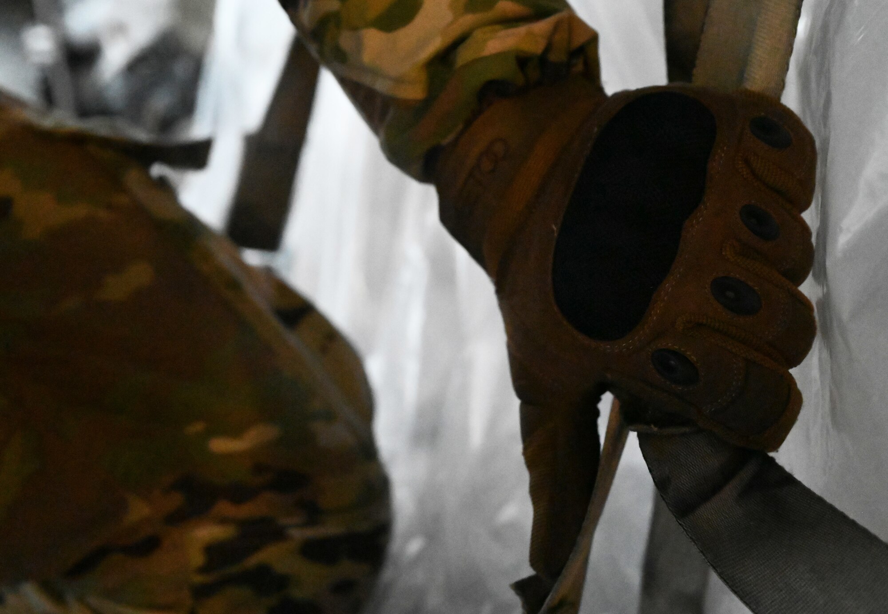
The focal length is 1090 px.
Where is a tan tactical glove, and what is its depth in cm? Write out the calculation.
Location: (637, 269)
Edges: (541, 592), (644, 91)
Size in pixels = sqrt((644 - 541)**2 + (592 - 91)**2) = 511 px
Actual size ~ 18.0 cm
Distance from the camera = focal length * actual size / size in pixels = 1090 * 18.0 / 511 = 38.4 cm
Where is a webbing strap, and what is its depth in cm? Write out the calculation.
Location: (275, 156)
Edges: (248, 246), (305, 46)
Size in pixels = sqrt((305 - 248)**2 + (246 - 46)**2) = 208 px
Actual size ~ 13.2 cm
Distance from the camera = focal length * actual size / size in pixels = 1090 * 13.2 / 208 = 69.2 cm
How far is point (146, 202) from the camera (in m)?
0.470
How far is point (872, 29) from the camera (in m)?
0.401
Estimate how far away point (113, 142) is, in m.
0.483
